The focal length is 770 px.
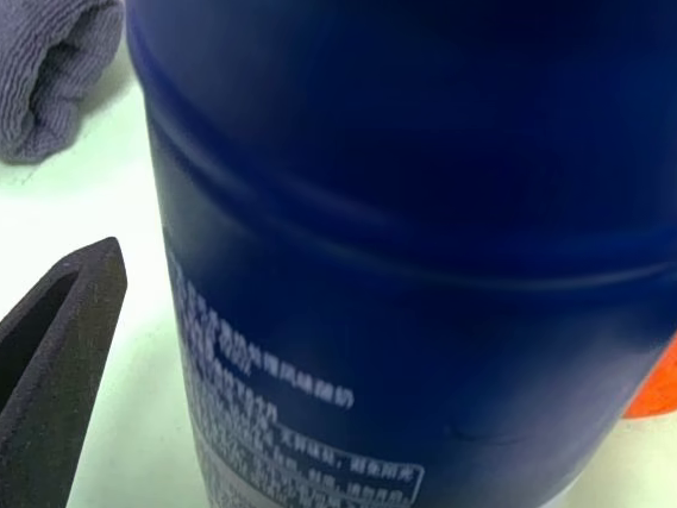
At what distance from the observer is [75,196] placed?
232mm

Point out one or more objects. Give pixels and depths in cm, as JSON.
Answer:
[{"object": "upright blue bottle", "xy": [464, 161], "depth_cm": 4.7}]

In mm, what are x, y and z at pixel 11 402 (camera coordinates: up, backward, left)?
(-17, -86, 37)

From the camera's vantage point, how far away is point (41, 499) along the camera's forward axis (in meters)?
0.089

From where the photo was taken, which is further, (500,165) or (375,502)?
(375,502)

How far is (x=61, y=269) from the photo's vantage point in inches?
4.37

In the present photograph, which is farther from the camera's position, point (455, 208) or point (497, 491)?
point (497, 491)

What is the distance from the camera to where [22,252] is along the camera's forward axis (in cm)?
21.8

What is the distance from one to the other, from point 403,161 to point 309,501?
3.7cm

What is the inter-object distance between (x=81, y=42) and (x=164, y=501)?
132 mm

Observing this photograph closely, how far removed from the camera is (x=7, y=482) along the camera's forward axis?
79 mm

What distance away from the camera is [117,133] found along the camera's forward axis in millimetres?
249

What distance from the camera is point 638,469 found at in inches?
7.37

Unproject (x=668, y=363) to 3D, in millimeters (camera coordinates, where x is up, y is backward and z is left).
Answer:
(-22, -153, -66)

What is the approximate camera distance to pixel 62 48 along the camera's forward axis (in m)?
0.225

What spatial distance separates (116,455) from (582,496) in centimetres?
11.2

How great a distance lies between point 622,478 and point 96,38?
0.613ft
